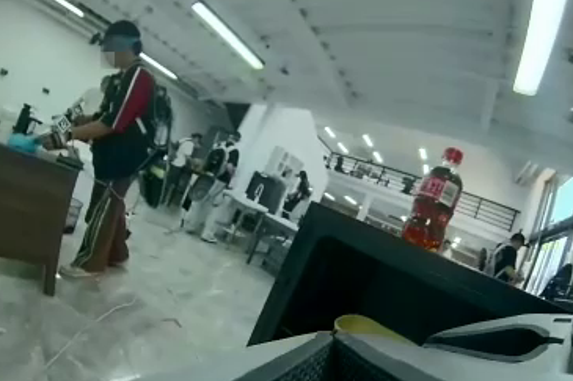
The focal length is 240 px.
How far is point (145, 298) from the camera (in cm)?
139.9
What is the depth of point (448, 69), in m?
1.978
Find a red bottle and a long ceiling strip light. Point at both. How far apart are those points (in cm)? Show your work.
Red bottle: pixel (437, 193), depth ≈ 30.1 cm
Long ceiling strip light: pixel (200, 7), depth ≈ 191.2 cm
Offset across the image ≈ 267.3 cm
Depth offset = 191.2 - 30.1 = 161.1 cm
Total distance = √(offset across the image² + depth offset²) = √(267.3² + 161.1²) = 312.1 cm
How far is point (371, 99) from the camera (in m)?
3.130
